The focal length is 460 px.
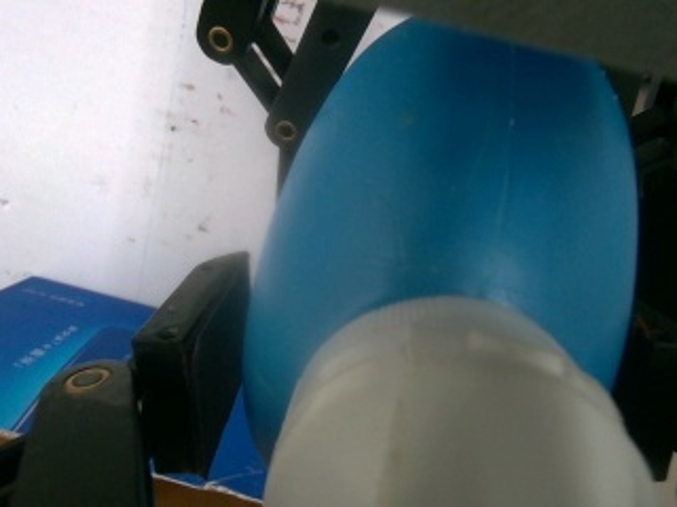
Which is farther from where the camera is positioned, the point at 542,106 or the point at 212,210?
the point at 212,210

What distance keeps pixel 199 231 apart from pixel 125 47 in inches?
5.45

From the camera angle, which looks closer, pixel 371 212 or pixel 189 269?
pixel 371 212

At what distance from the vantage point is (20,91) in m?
0.333

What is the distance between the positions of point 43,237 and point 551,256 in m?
0.397

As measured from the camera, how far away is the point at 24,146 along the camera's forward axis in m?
0.344

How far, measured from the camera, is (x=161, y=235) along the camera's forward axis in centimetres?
35.9

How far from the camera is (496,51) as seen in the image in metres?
0.071

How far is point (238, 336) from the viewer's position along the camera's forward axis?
0.311ft

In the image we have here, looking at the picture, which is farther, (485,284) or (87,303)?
(87,303)

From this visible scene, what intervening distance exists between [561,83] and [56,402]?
90 mm

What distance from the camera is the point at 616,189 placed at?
71mm

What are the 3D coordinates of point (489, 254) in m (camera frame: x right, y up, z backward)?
(0.022, 0.000, -0.067)

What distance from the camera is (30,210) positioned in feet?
1.175

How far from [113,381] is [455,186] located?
0.198ft

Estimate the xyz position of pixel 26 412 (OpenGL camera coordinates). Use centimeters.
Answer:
(-16.0, -8.2, -23.5)

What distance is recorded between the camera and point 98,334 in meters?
0.318

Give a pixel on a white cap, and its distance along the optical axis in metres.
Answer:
[455, 423], 0.048 metres
